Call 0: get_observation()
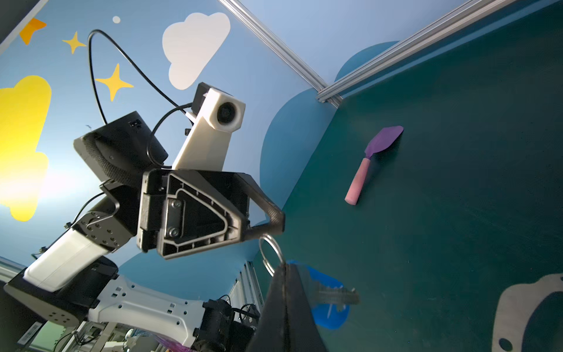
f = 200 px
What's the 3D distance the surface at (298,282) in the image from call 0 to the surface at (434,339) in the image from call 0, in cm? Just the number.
25.6
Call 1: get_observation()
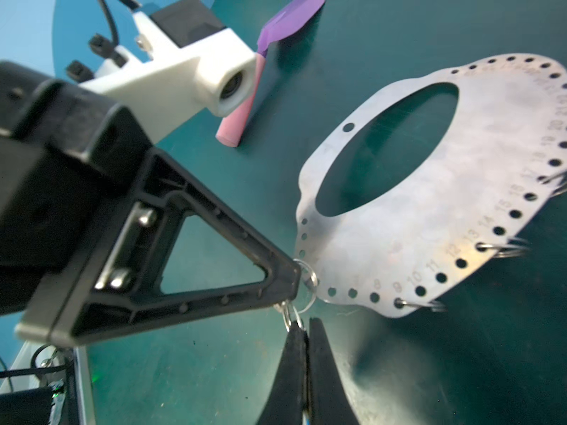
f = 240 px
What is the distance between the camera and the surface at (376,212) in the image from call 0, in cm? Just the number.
37.6
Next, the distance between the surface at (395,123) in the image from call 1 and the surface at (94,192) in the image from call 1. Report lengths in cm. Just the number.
17.0
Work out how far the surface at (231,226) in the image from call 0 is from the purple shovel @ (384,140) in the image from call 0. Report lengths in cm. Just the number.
41.5
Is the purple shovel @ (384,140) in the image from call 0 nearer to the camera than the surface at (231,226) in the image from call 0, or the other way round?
surface at (231,226) in the image from call 0
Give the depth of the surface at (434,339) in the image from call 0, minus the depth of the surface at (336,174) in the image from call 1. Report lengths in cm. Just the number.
3.8
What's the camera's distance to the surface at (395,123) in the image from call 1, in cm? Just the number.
16.0
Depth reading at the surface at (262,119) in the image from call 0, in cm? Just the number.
77.1
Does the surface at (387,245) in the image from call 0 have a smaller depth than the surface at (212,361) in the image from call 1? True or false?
false
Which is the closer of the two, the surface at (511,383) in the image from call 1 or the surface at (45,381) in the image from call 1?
surface at (511,383) in the image from call 1
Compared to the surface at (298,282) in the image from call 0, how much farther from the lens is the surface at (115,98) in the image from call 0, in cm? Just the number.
55.0
